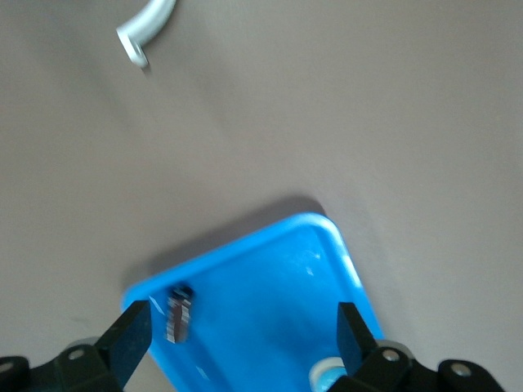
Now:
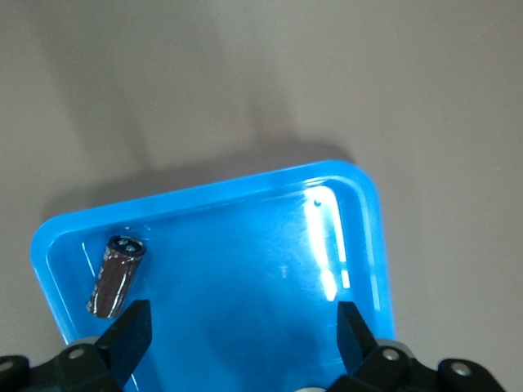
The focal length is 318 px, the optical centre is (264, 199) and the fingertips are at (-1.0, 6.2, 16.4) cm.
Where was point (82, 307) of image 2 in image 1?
[162, 338]
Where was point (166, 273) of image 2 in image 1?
[212, 305]
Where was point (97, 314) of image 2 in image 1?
[175, 342]
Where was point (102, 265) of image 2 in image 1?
[169, 310]
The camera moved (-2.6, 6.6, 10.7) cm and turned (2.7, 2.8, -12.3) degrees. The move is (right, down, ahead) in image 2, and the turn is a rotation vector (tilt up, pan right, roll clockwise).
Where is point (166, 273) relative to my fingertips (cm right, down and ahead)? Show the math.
Same point in image 1: (212, 305)
Lens distortion: small
With the camera's turn undone = (212, 305) rotated by (-2.7, -2.8, 12.3) degrees = (171, 307)
Shift in y = 307 - 273 = 34 px
Pixels from centre = 307 - 199 = 108 px
Depth = (focal length × move down - pixels from centre × move ahead) / shift = (318 × 6.6 - 108 × 10.7) / 34 = (2098.8 - 1155.6) / 34 = 943.2 / 34 = 27.7 cm
Right of the camera = (x - centre x) × depth / focal length = (166 - 264) × 27.7 / 318 = -8.5 cm
Down from the camera = (y - centre y) × depth / focal length = (273 - 199) × 27.7 / 318 = 6.4 cm
From the fingertips = (right, down, depth) - fingertips = (-8.5, 6.4, 27.7) - (-1.0, 6.2, 16.4) = (-7.5, 0.2, 11.3) cm
If I closed now, would that point be between the fingertips? no
